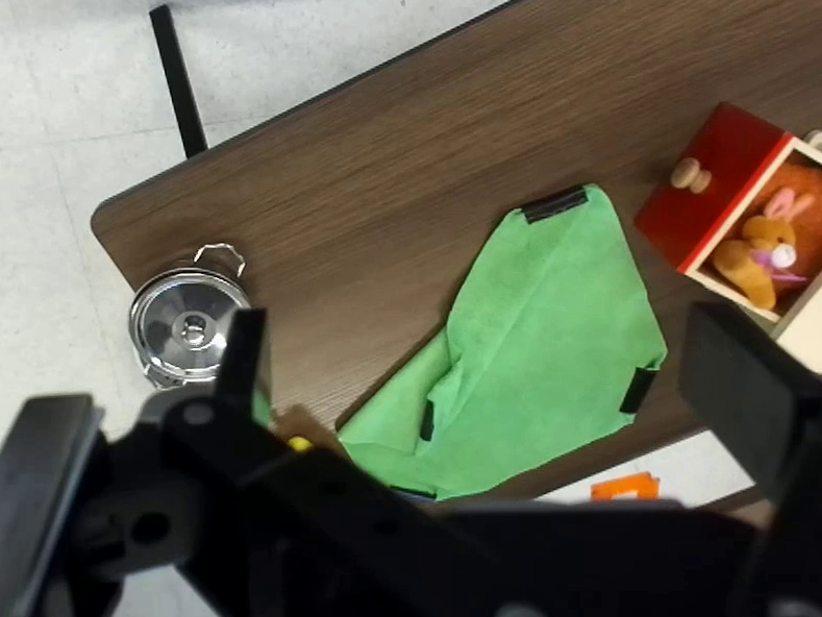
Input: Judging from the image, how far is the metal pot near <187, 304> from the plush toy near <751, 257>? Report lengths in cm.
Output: 43 centimetres
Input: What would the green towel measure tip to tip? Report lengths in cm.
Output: 32 centimetres
